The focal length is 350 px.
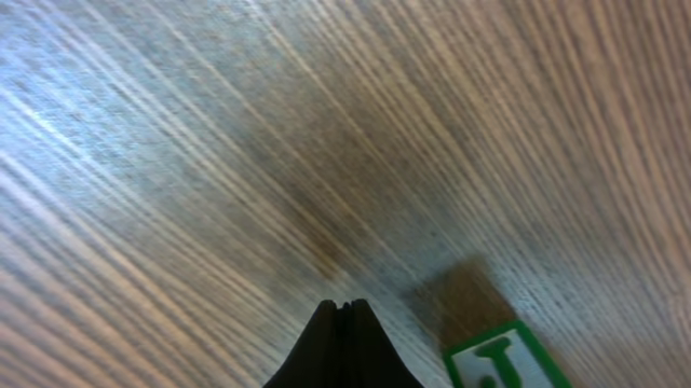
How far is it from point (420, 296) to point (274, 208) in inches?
2.11

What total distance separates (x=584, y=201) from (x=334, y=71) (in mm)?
82

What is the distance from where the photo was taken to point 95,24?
0.08 meters

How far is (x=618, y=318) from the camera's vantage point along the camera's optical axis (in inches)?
4.80

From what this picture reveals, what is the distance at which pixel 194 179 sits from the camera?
0.298 ft

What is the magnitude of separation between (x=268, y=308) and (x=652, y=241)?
0.12m

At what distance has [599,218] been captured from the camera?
10.6 cm

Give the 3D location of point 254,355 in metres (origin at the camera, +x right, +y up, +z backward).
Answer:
(-0.030, -0.052, -0.114)

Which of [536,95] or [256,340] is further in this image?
[256,340]

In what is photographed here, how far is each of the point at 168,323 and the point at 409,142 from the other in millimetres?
90

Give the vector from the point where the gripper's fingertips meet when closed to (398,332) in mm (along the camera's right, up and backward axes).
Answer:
(18, -12, -20)

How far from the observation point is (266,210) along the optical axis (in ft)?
0.31

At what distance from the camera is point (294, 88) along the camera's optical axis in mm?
85

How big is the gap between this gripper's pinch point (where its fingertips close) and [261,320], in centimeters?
2.9

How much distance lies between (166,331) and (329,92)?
3.45 inches

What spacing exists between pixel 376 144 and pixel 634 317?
4.48 inches

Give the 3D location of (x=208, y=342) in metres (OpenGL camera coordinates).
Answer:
(-0.043, -0.047, -0.110)

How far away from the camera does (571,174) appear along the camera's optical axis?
0.10m

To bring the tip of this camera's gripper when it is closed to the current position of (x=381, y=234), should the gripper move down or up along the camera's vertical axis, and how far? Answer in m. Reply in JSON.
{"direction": "up", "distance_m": 0.022}

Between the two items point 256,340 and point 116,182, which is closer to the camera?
point 116,182

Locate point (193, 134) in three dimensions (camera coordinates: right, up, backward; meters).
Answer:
(-0.038, 0.015, -0.087)

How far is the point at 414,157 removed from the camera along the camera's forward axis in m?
0.09

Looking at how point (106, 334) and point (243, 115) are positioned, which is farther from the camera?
point (106, 334)

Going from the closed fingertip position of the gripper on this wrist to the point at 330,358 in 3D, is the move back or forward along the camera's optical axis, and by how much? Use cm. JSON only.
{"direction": "back", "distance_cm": 2.6}

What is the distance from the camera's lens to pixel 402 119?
3.52 inches
